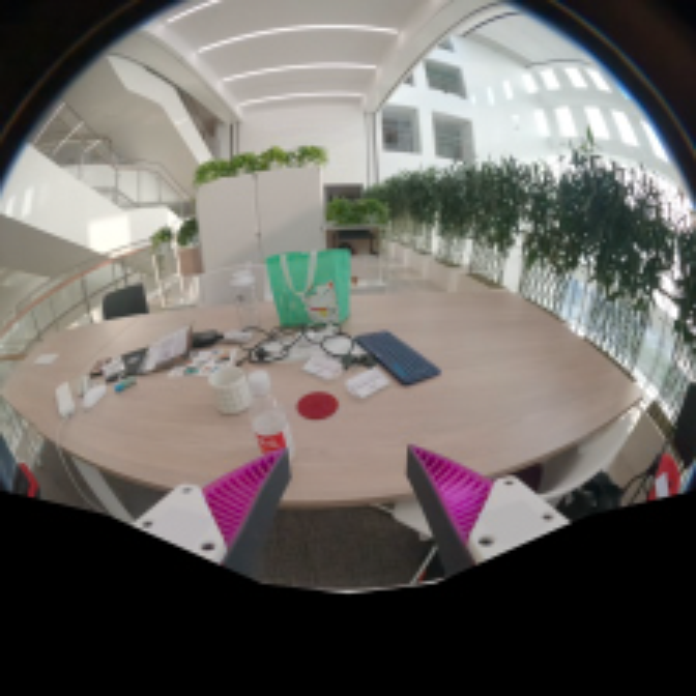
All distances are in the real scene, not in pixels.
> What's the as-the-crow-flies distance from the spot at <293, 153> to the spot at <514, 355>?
2.78 m
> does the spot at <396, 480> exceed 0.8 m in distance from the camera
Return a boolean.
False
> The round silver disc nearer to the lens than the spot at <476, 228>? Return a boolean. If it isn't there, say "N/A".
N/A
